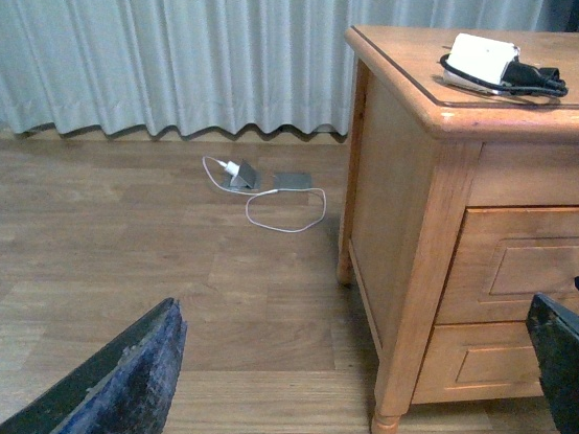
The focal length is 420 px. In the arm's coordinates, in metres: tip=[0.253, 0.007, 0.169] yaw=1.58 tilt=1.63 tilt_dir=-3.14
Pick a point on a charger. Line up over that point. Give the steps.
Charger: pixel (483, 56)
Where the gripper would land: below the image
Error right in the image ≈ 0.124 m
Error up in the image ≈ 0.263 m
Image right, in the arm's axes = (cos(yaw), sin(yaw)) = (cos(1.58), sin(1.58)) = (-0.009, 1.000)
Image up, in the arm's axes = (-sin(yaw), cos(yaw)) = (-1.000, -0.009)
Move = error right · image right + error up · image up = 0.124 · (-0.009, 1.000) + 0.263 · (-1.000, -0.009) = (-0.264, 0.122) m
Goal = tip + move = (0.253, 0.007) + (-0.264, 0.122) = (-0.011, 0.129) m
Distance to move = √((-0.264)² + 0.122²) = 0.291 m
Lined up before the move (within 0.02 m)? 0.291 ≥ 0.02, so no
